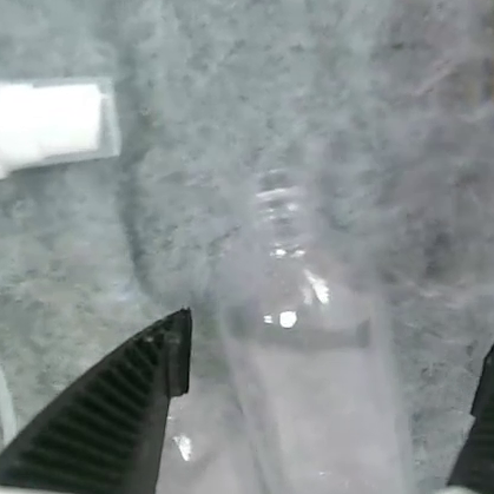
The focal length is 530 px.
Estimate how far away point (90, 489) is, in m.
0.084
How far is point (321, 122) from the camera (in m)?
0.144
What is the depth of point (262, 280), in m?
0.157
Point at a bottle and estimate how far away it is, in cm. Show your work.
Pixel: (305, 333)
Edge pixels: (230, 370), (391, 338)
Apparent span = sqrt((391 - 230)^2 + (370 - 338)^2) = 164 px
Real span ≈ 5.3 cm
Depth = focal length * real span / apparent span = 530 * 5.3 / 164 = 17.1 cm
